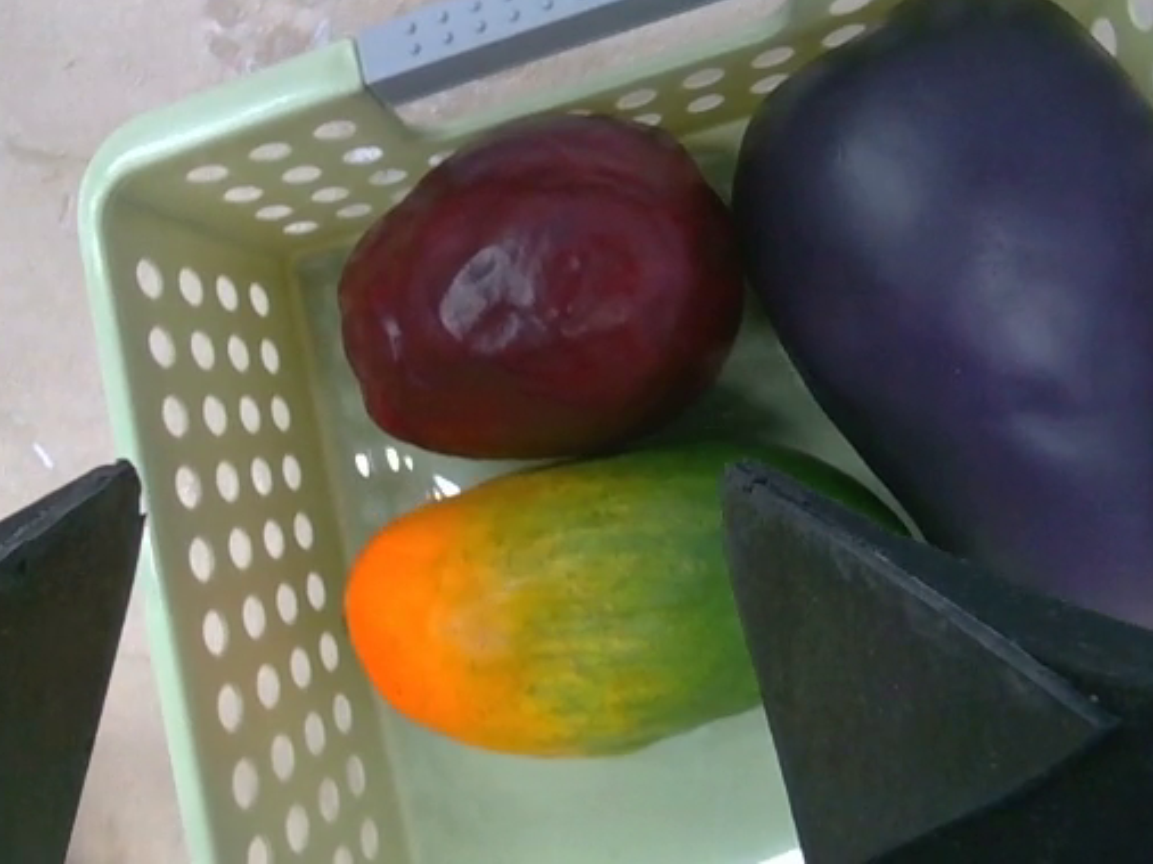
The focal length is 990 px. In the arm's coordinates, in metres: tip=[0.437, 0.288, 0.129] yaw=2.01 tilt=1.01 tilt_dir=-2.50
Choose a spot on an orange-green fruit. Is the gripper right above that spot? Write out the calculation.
Orange-green fruit: pixel (541, 618)
Spot straight below the gripper: (515, 503)
Gap right in the picture ≈ 0.006 m
Gap up in the picture ≈ -0.022 m
Picture right, in the arm's axes = (cos(yaw), sin(yaw)) = (cos(2.01), sin(2.01)) = (-0.425, 0.905)
Picture up, in the arm's axes = (-sin(yaw), cos(yaw)) = (-0.905, -0.425)
Move = gap right * picture right + gap up * picture up = 0.006 * (-0.425, 0.905) + (-0.022) * (-0.905, -0.425) = (0.017, 0.015) m
New position = tip + move = (0.437, 0.288) + (0.017, 0.015) = (0.454, 0.303) m
Distance to move = sqrt(0.017^2 + 0.015^2) = 0.023 m
Lined up (within 0.02 m)? 0.023 >= 0.02, so no
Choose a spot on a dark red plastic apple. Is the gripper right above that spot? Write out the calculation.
Dark red plastic apple: pixel (541, 295)
Spot straight below the gripper: (515, 503)
Gap right in the picture ≈ 0.011 m
Gap up in the picture ≈ 0.039 m
Picture right, in the arm's axes = (cos(yaw), sin(yaw)) = (cos(2.01), sin(2.01)) = (-0.425, 0.905)
Picture up, in the arm's axes = (-sin(yaw), cos(yaw)) = (-0.905, -0.425)
Move = gap right * picture right + gap up * picture up = 0.011 * (-0.425, 0.905) + 0.039 * (-0.905, -0.425) = (-0.040, -0.007) m
New position = tip + move = (0.437, 0.288) + (-0.040, -0.007) = (0.397, 0.281) m
Distance to move = sqrt((-0.040)^2 + (-0.007)^2) = 0.041 m
Lined up (within 0.02 m)? 0.041 >= 0.02, so no
